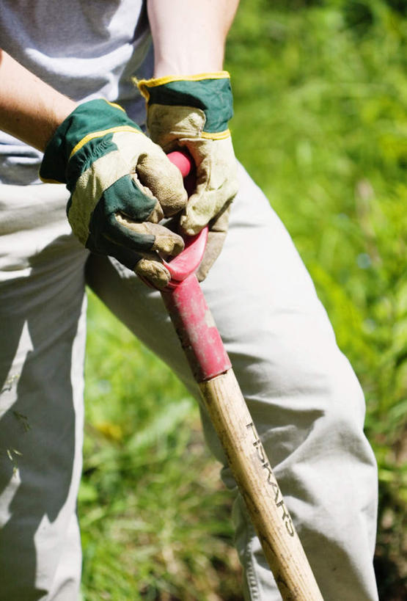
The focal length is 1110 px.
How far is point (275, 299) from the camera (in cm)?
124.8
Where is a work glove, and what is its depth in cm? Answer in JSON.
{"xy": [204, 143], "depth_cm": 119.7}
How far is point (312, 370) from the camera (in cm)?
122.1
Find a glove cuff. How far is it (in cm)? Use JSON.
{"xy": [81, 135], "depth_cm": 110.9}
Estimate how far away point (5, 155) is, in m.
1.210
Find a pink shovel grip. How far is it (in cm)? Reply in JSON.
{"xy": [194, 304], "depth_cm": 116.5}
